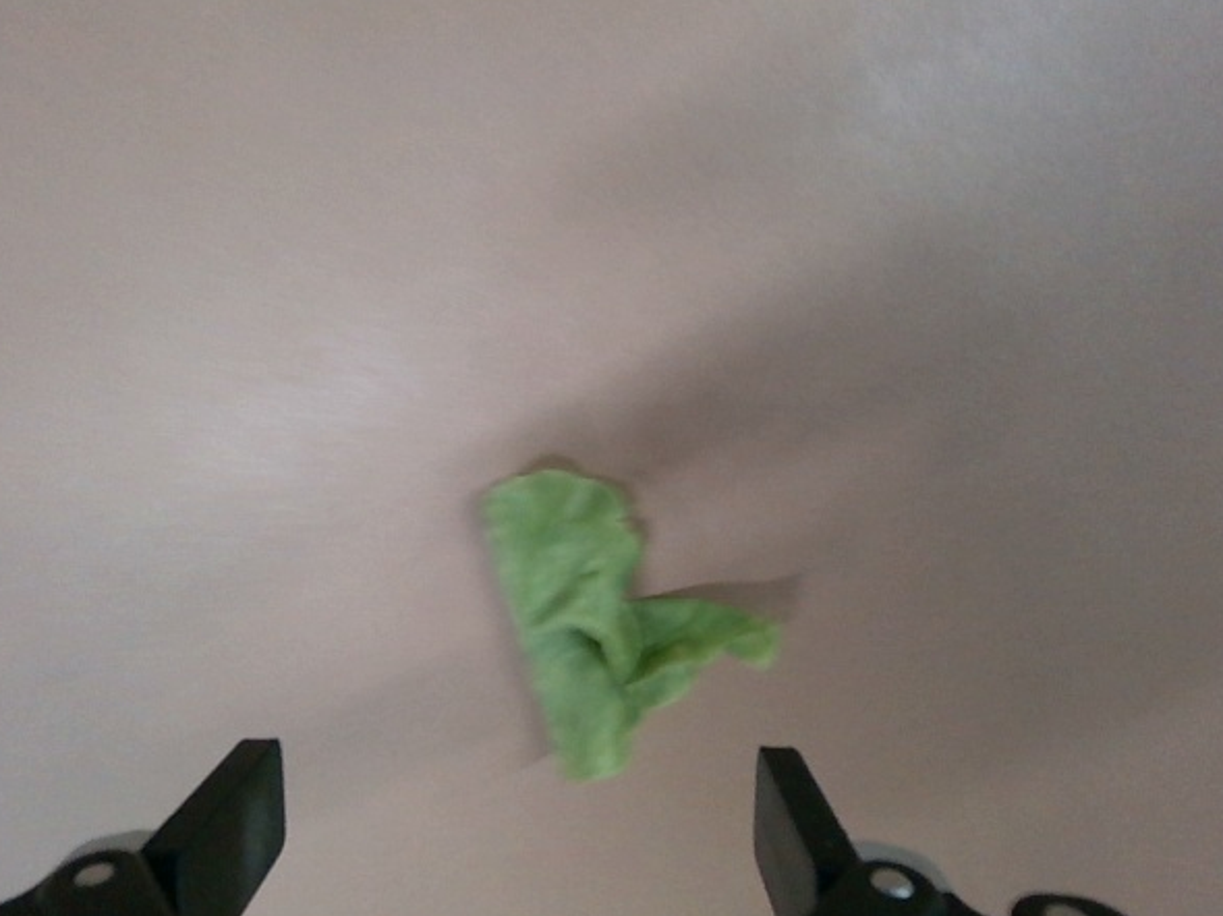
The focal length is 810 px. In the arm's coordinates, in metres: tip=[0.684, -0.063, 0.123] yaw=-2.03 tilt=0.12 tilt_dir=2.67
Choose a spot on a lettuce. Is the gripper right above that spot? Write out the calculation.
Lettuce: pixel (595, 628)
Where the gripper would land: (541, 602)
Offset right in the picture ≈ 0.018 m
Offset up in the picture ≈ -0.009 m
Picture right, in the arm's axes = (cos(yaw), sin(yaw)) = (cos(-2.03), sin(-2.03)) = (-0.443, -0.896)
Picture up, in the arm's axes = (-sin(yaw), cos(yaw)) = (0.896, -0.443)
Move = offset right × picture right + offset up × picture up = 0.018 × (-0.443, -0.896) + (-0.009) × (0.896, -0.443) = (-0.016, -0.012) m
Target = tip + move = (0.684, -0.063) + (-0.016, -0.012) = (0.668, -0.075) m
Length of the move = √((-0.016)² + (-0.012)²) = 0.02000 m
Lined up (within 0.02 m)? 0.02000 ≥ 0.02, so no
